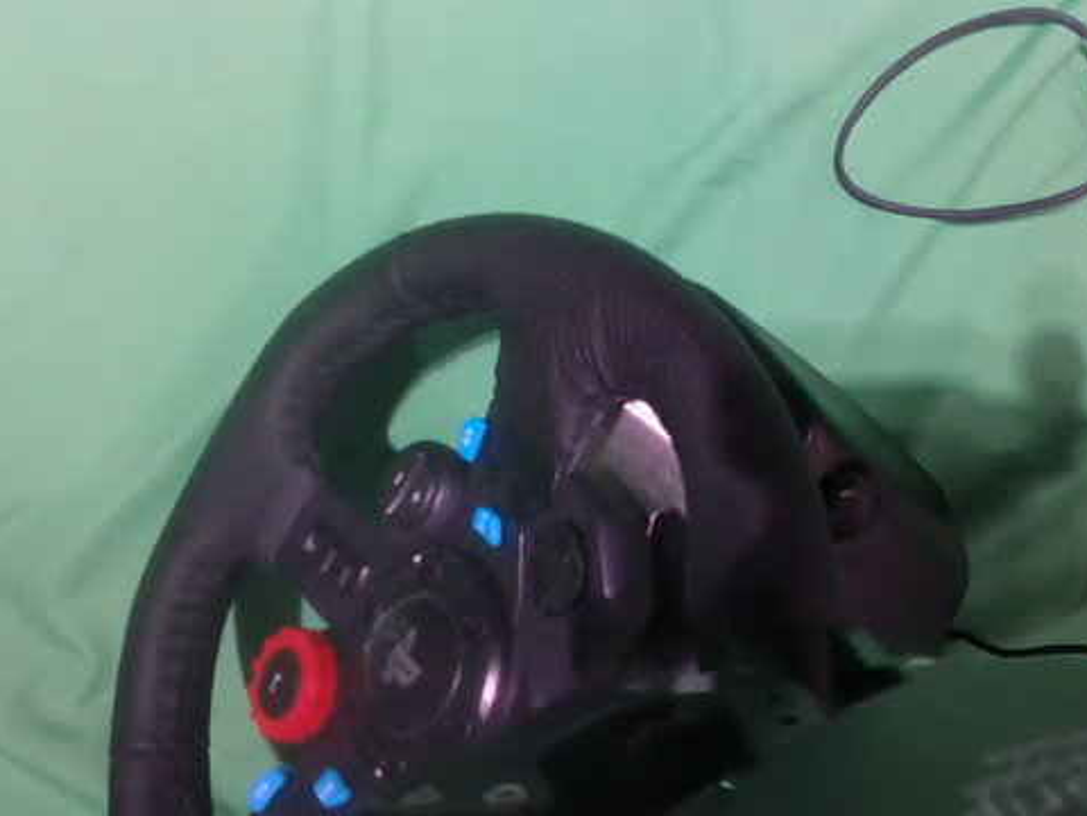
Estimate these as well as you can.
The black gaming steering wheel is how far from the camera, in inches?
12 inches
